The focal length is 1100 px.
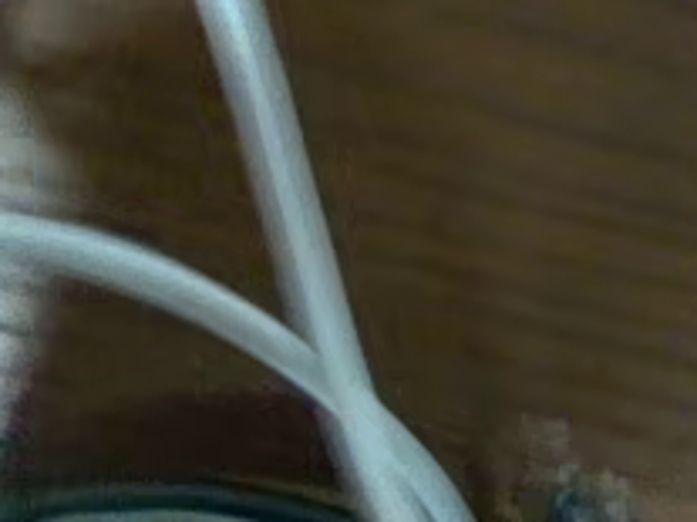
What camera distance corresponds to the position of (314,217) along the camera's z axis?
9.9 centimetres

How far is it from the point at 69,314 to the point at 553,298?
0.146 feet

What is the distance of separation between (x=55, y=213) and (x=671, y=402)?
0.060 meters

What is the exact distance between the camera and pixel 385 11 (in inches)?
3.74

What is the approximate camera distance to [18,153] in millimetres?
94

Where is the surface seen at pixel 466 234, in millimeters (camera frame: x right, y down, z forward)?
(10, -3, 101)

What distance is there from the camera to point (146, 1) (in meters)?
0.092

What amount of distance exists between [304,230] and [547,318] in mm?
24

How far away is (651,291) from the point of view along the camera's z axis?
104 mm

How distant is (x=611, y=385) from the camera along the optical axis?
0.106 m

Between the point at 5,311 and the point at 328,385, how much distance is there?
31 millimetres

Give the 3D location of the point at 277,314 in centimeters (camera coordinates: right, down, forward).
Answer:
(-0.7, 0.5, 10.1)

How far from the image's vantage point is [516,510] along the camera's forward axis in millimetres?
108

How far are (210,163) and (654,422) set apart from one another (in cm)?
4.9

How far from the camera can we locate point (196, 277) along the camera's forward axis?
0.325ft

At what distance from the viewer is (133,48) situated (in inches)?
3.67

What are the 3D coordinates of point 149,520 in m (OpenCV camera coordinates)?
(-0.019, 0.025, 0.104)

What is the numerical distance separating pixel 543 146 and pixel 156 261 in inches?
1.43
